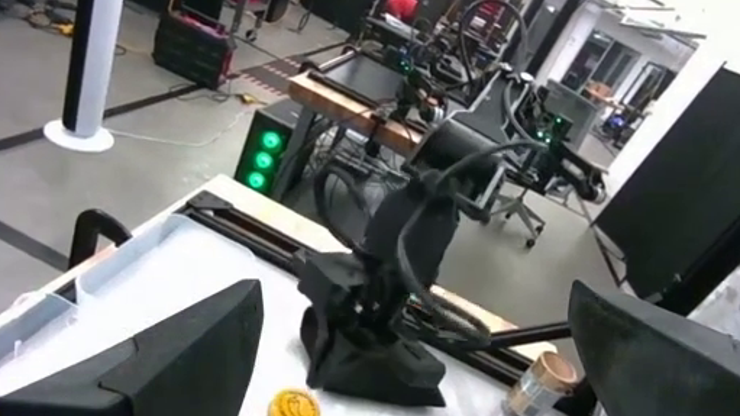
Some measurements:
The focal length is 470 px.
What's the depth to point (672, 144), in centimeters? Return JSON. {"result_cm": 406.9}
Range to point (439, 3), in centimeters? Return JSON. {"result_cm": 306.6}
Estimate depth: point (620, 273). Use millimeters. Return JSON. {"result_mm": 3916}
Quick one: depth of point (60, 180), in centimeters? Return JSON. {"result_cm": 197.0}
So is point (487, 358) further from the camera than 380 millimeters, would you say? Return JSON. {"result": true}
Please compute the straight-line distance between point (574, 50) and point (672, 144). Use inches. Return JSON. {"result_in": 54.3}
